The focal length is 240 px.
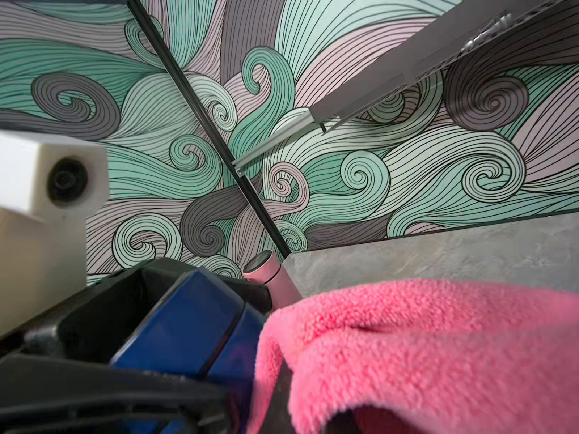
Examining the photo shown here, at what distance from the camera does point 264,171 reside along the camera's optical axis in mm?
905

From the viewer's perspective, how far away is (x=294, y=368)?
0.070m

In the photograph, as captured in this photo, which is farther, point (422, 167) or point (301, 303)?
point (422, 167)

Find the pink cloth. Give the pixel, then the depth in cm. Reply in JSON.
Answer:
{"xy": [440, 338], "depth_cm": 5.8}

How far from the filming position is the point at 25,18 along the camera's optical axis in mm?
617

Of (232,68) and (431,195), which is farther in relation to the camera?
(232,68)

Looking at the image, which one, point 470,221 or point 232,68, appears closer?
point 470,221

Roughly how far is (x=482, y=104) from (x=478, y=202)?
206mm

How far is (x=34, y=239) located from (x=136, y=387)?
0.075 meters

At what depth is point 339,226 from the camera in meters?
0.829

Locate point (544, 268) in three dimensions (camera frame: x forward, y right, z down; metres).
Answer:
(0.371, 0.416, 0.078)

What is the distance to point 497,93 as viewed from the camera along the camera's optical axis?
1.441ft

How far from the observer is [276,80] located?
0.674m

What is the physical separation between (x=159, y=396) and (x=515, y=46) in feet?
2.064

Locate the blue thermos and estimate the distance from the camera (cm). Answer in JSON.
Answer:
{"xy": [192, 319], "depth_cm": 9.8}

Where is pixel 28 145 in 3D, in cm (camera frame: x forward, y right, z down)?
(9.3, -9.3, -2.4)

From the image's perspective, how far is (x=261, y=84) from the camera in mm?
707

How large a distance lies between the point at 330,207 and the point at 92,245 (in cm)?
66.0

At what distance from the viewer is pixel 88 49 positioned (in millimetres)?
693
